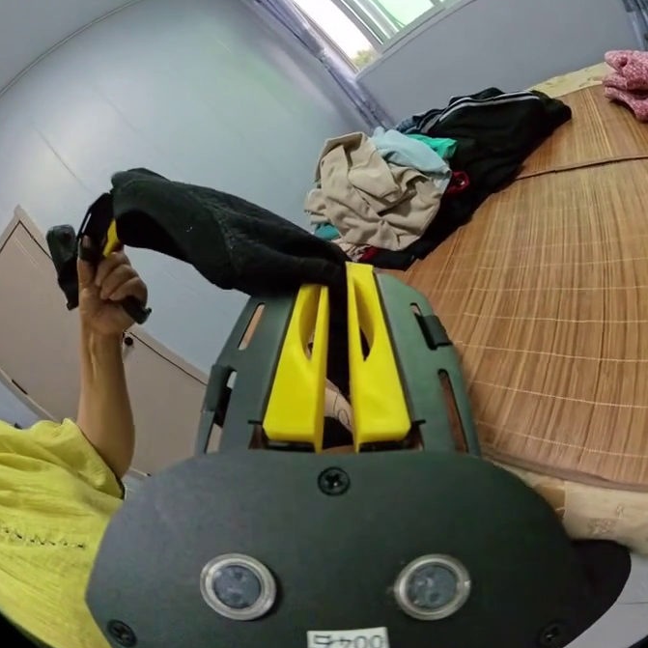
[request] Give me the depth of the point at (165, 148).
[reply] 166.2cm
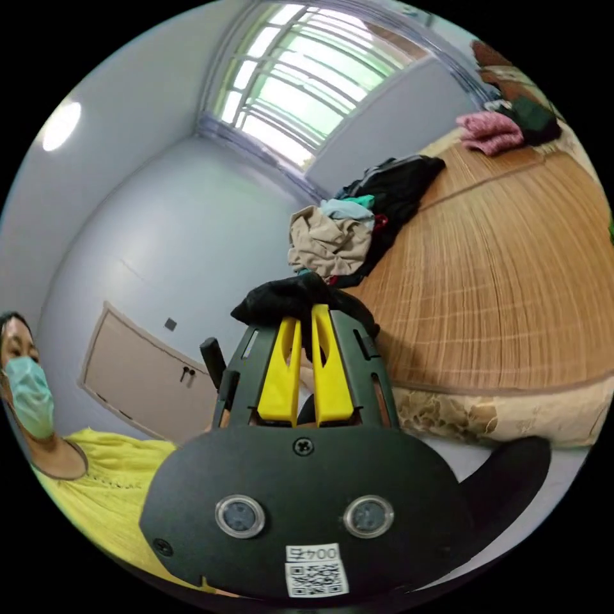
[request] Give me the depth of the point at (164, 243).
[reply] 176.6cm
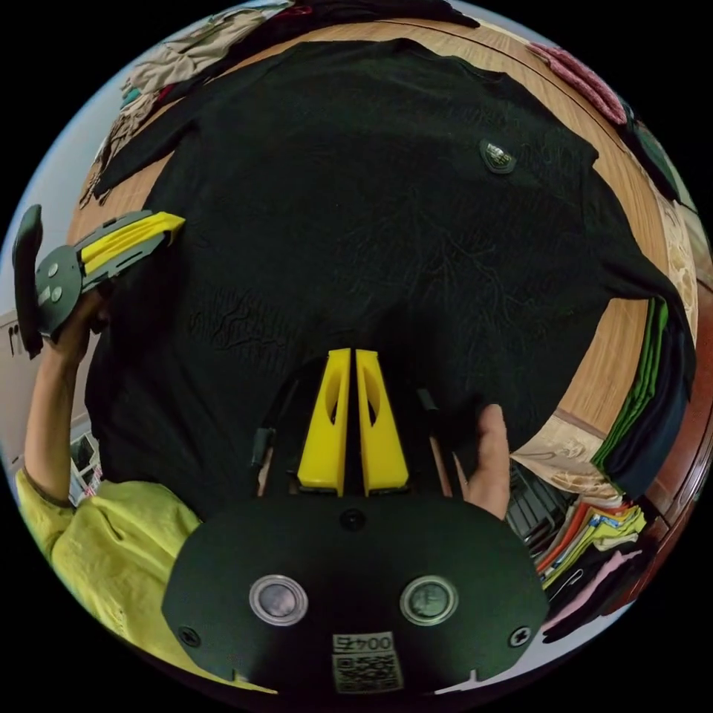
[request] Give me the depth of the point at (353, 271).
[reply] 20.2cm
